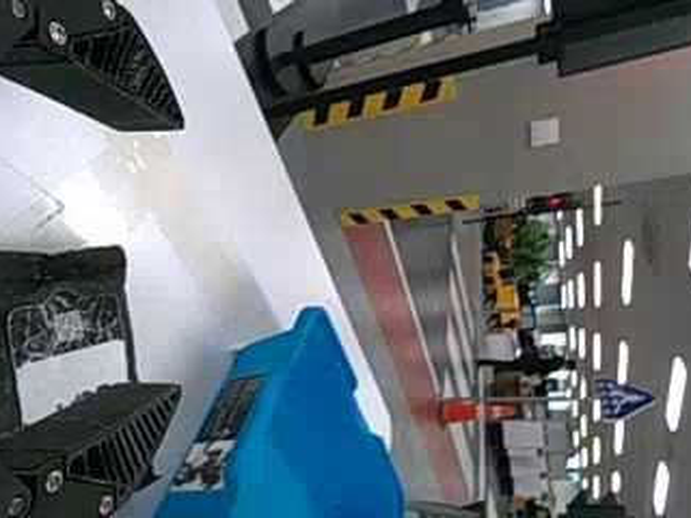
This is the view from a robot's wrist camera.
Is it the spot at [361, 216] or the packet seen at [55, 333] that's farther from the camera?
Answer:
The spot at [361, 216].
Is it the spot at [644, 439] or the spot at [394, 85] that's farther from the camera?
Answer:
The spot at [644, 439].
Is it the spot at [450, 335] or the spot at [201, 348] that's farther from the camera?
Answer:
The spot at [450, 335].
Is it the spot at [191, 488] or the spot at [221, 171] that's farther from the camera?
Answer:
The spot at [221, 171].
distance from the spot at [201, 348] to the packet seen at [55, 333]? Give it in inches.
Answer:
5.4 in.
